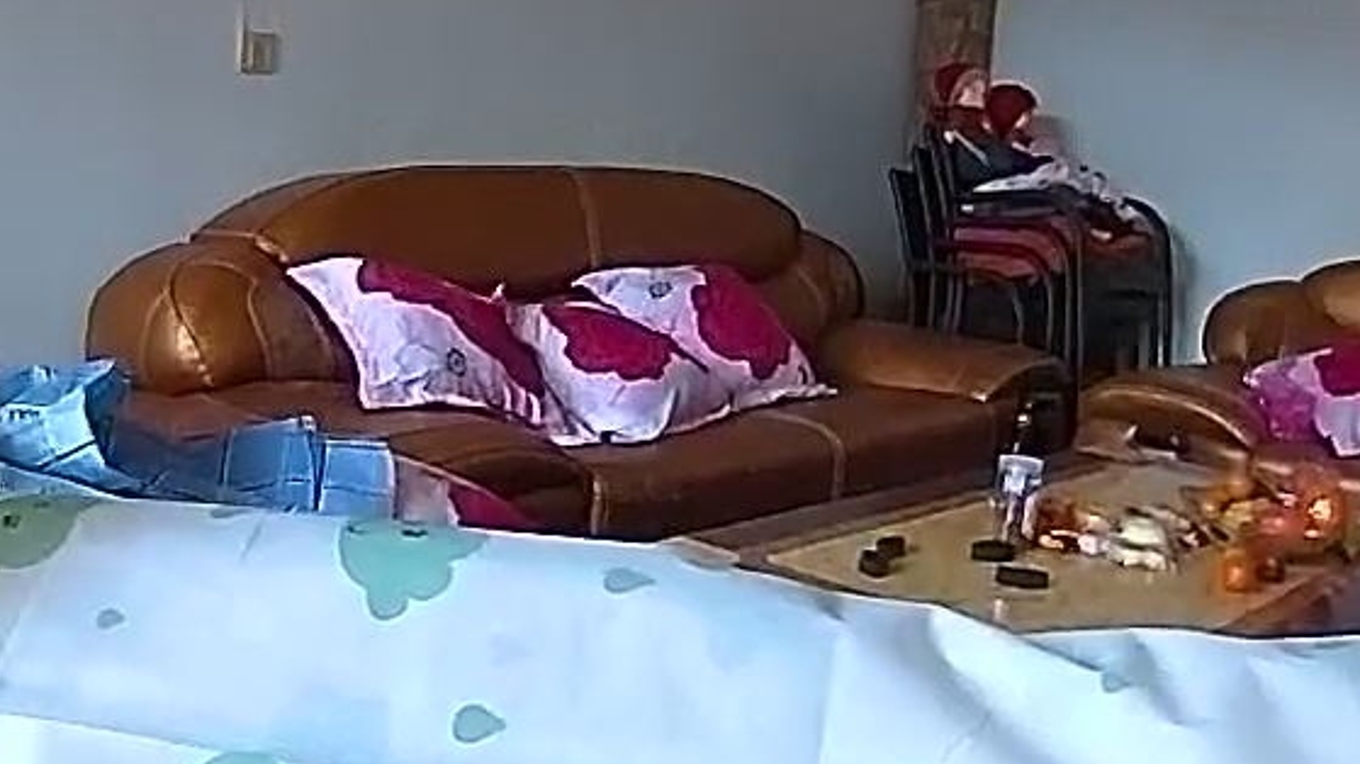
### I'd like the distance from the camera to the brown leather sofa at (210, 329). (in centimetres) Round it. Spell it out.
Two hundred fifty-five centimetres.

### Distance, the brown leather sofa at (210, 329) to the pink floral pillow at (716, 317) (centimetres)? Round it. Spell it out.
One hundred twelve centimetres.

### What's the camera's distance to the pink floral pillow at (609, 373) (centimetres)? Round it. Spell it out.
Two hundred seventy-four centimetres.

